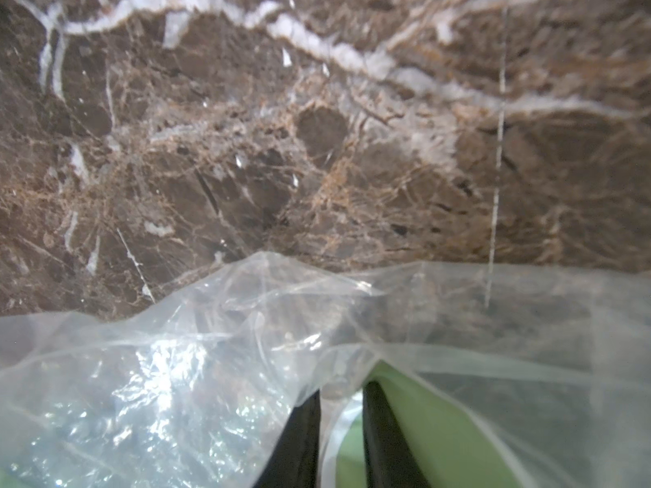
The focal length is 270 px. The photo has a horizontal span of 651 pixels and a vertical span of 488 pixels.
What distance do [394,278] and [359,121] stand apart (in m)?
0.04

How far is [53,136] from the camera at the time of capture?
0.415ft

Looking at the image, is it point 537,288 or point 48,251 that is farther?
point 48,251

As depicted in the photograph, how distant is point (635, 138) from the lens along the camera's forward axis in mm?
56

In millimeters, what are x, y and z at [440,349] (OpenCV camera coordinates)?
(37, 32, 85)

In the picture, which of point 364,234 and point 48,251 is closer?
point 364,234

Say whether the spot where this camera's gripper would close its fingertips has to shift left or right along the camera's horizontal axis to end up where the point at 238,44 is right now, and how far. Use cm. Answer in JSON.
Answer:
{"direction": "left", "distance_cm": 3.3}

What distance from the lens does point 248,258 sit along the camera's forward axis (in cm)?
10.5

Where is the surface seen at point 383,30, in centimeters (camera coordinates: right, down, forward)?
(1.5, -5.1, 6.9)

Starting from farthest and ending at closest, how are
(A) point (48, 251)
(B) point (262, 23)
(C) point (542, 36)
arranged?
(A) point (48, 251) > (B) point (262, 23) > (C) point (542, 36)

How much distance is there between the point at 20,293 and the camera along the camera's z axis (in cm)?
17.5

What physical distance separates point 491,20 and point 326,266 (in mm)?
75

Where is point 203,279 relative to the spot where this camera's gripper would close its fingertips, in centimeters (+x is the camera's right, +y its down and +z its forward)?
(-5.7, -3.7, 2.1)

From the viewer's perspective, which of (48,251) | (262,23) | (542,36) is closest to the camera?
(542,36)

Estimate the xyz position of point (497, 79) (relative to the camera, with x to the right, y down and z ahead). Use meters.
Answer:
(0.042, -0.037, 0.063)

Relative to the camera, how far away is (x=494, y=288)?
75mm

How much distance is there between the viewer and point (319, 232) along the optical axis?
91 millimetres

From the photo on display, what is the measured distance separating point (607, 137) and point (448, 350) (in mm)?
65

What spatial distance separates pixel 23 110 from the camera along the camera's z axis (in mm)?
128

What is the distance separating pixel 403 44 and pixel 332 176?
37 mm

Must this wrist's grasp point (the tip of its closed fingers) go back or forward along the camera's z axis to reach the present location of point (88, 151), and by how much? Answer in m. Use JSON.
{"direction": "forward", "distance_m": 0.026}

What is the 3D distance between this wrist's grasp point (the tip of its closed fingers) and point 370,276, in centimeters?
4.2

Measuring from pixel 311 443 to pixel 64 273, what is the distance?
0.16 metres

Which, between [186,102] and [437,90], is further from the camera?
[186,102]

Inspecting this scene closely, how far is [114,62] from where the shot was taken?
103 millimetres

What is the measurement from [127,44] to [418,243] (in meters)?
0.12

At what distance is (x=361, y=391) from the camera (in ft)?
0.30
